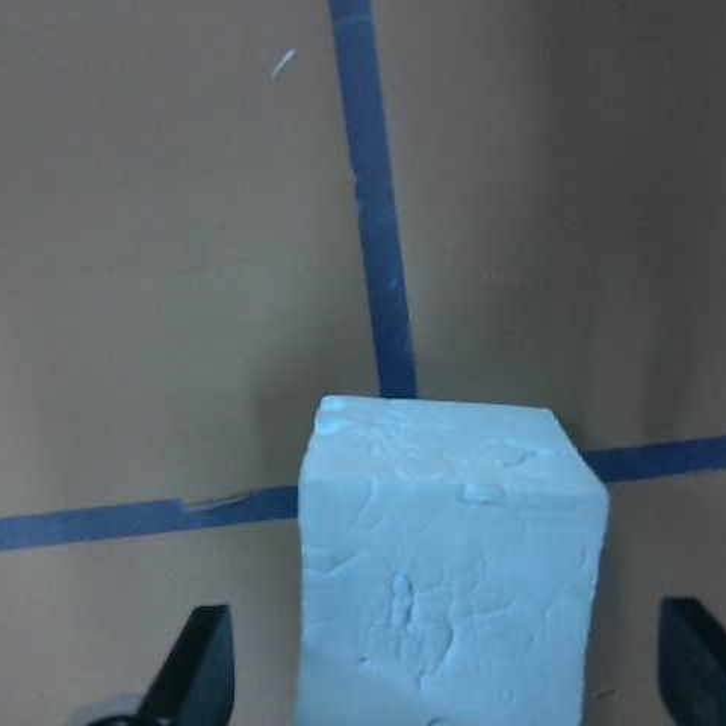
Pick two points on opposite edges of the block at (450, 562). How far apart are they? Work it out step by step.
Real size ≈ 5.6 cm
Opposite edges: (303, 560), (598, 566)
Size in the image = sqrt((598 - 303)^2 + (566 - 560)^2) = 295 px
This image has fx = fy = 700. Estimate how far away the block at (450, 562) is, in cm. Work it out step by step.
Depth = focal length * real size / size in the image = 700 * 5.6 / 295 = 13.3 cm
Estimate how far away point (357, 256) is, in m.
0.177
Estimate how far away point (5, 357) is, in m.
0.184
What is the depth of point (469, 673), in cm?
13.9
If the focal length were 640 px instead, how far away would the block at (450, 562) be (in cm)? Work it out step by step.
Depth = focal length * real size / size in the image = 640 * 5.6 / 295 = 12.1 cm
